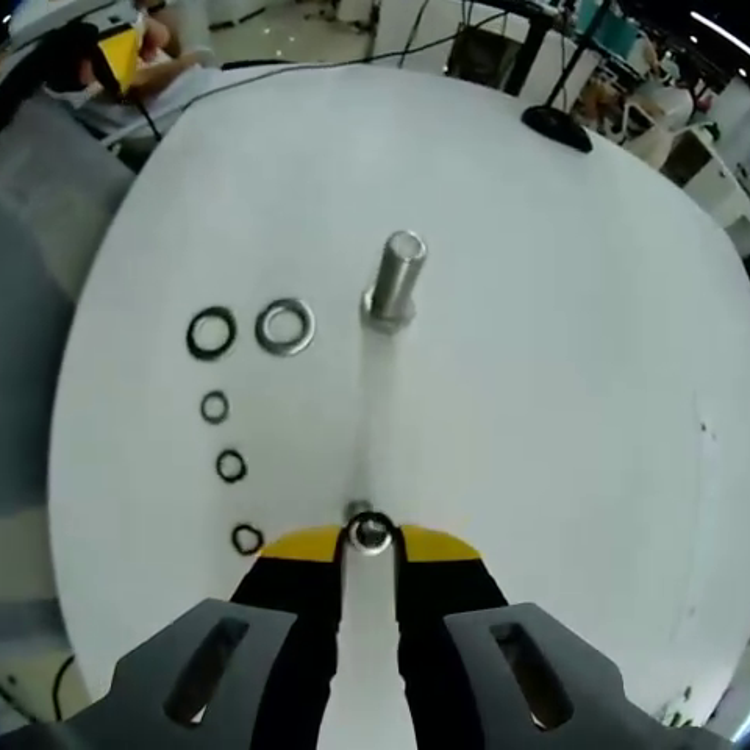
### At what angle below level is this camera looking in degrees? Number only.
73

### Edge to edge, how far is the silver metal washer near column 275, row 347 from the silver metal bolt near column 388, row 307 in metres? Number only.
0.028

